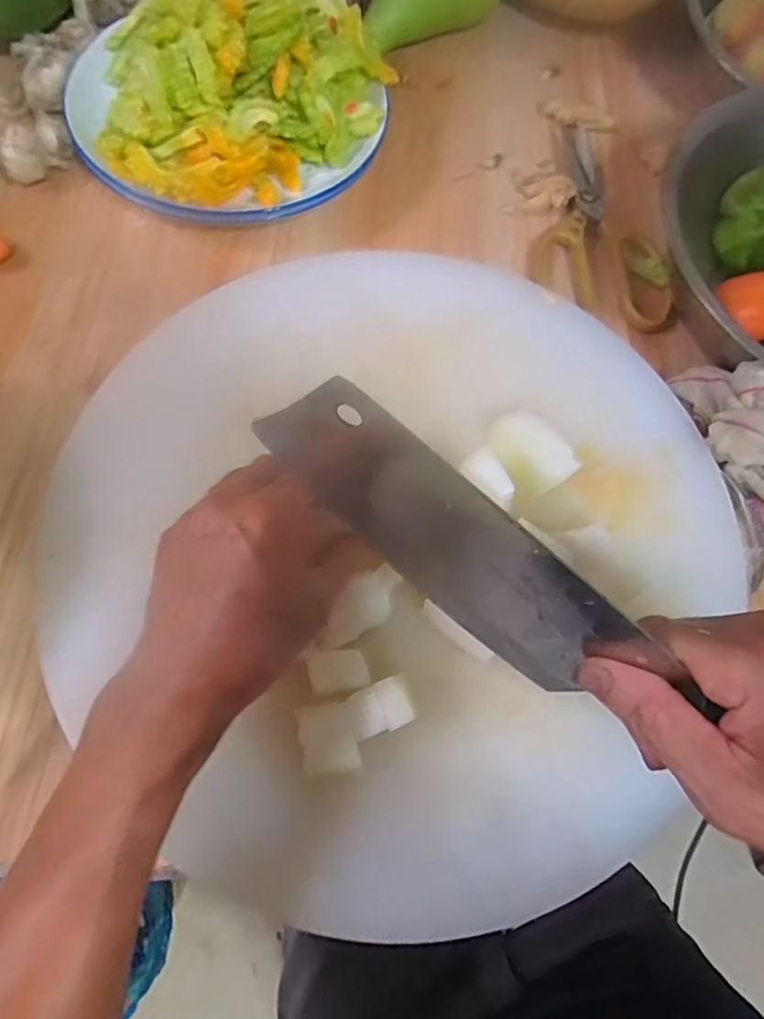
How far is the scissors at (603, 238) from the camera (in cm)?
49.5
